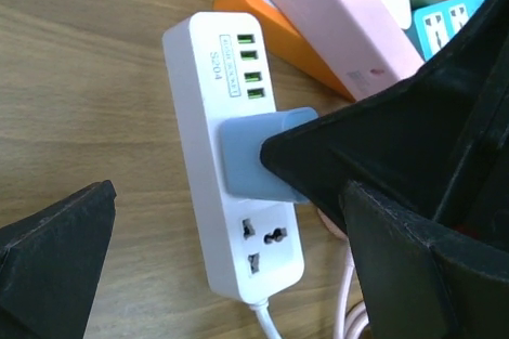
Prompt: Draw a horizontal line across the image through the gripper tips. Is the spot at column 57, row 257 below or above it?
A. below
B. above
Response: A

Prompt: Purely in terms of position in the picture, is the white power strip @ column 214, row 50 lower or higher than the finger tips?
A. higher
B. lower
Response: A

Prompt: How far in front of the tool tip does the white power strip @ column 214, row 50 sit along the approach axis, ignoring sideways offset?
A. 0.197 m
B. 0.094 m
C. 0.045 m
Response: B

